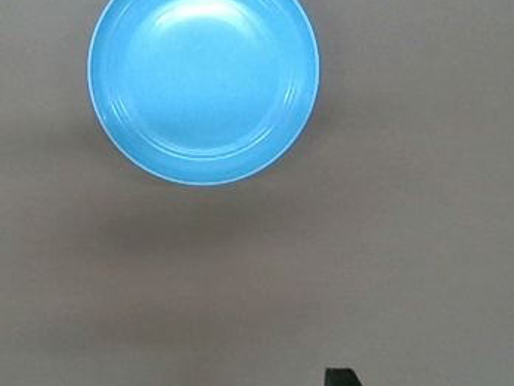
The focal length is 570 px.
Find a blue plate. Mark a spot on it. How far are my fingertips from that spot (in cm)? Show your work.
Where the fingertips would meet: pixel (157, 381), depth ≈ 16.4 cm
Blue plate: pixel (204, 65), depth ≈ 50.4 cm
Forward = object depth − fingertip depth = 50.4 − 16.4 = 34.0 cm
Right of the fingertips ≈ 2.0 cm
Down from the fingertips ≈ -14.9 cm
Total distance = √(forward² + right² + down²) = √(34.0² + 2.0² + (-14.9)²) = 37.2 cm
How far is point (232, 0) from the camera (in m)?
0.49
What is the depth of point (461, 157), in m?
0.54
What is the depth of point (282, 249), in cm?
55.8
